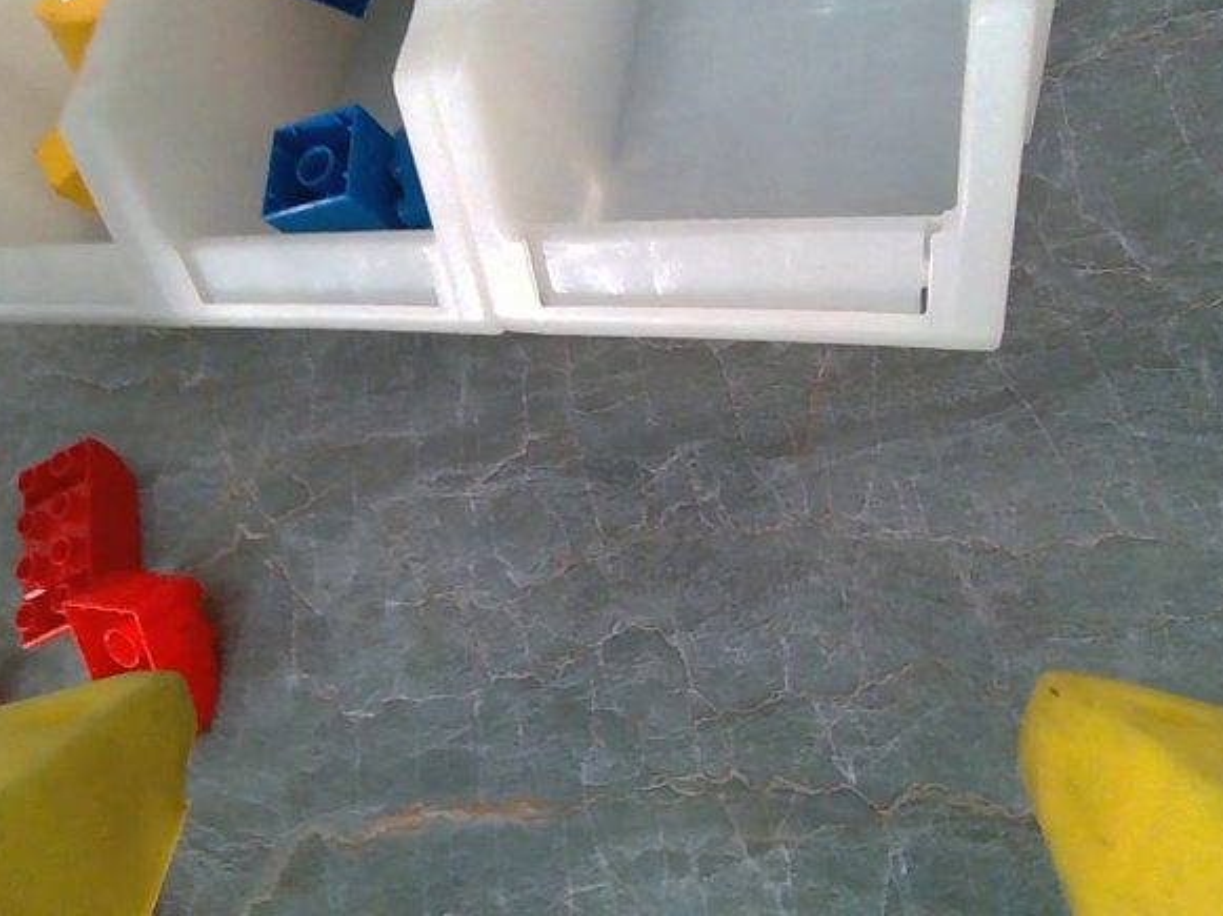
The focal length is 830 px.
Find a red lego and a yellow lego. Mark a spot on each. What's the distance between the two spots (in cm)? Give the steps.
Red lego: pixel (81, 495), depth: about 27.3 cm
Yellow lego: pixel (72, 5), depth: about 29.3 cm
Offset across the image: about 17.5 cm
Depth offset = 29.3 - 27.3 = 2.0 cm
Distance = sqrt(offset across the image^2 + depth offset^2) = sqrt(17.5^2 + 2.0^2) = 17.6 cm
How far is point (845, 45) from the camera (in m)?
0.23
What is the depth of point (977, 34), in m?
0.14
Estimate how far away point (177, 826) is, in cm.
8.9
